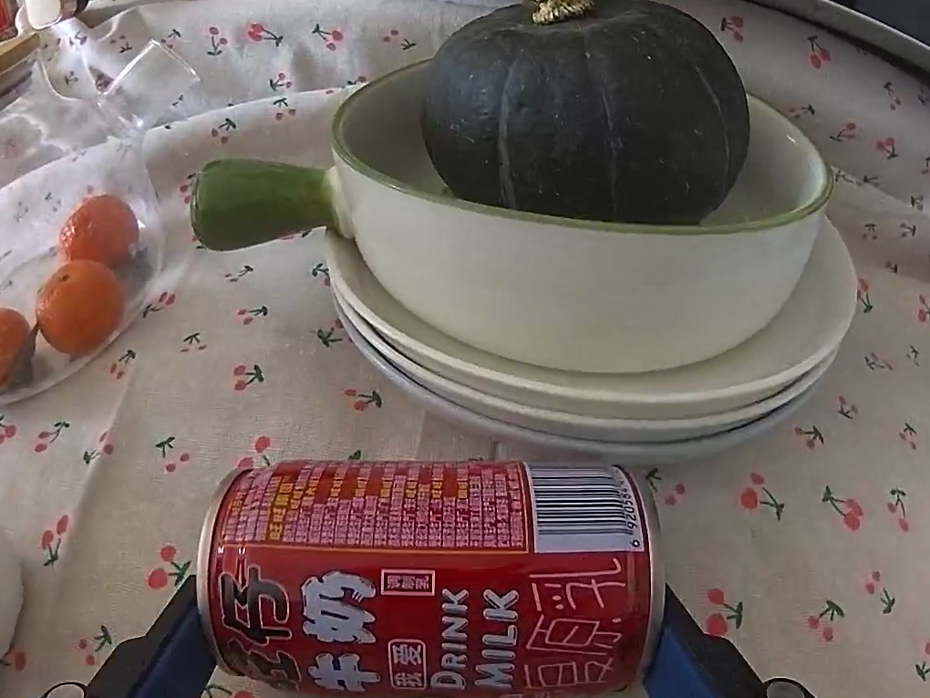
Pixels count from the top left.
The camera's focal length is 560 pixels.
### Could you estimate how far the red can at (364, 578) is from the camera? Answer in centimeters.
9.3

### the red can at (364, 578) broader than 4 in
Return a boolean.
False

